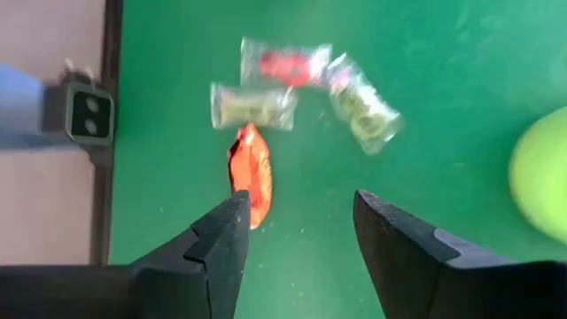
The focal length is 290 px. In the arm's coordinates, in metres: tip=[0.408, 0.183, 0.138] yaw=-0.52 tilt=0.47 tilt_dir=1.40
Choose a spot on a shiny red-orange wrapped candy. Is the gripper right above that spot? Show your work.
Shiny red-orange wrapped candy: at (252, 174)
Where the gripper would land: (322, 193)
Offset right in the picture: about -0.055 m
Offset up in the picture: about 0.016 m
Picture right, in the arm's axes = (cos(yaw), sin(yaw)) = (cos(-0.52), sin(-0.52)) = (0.868, -0.497)
Picture up, in the arm's axes = (-sin(yaw), cos(yaw)) = (0.497, 0.868)
Move = offset right * picture right + offset up * picture up = -0.055 * (0.868, -0.497) + 0.016 * (0.497, 0.868) = (-0.040, 0.041) m
New position = tip + move = (0.408, 0.183) + (-0.040, 0.041) = (0.368, 0.224) m
Distance to move = sqrt((-0.040)^2 + 0.041^2) = 0.057 m
Lined up (within 0.02 m)? 0.057 >= 0.02, so no
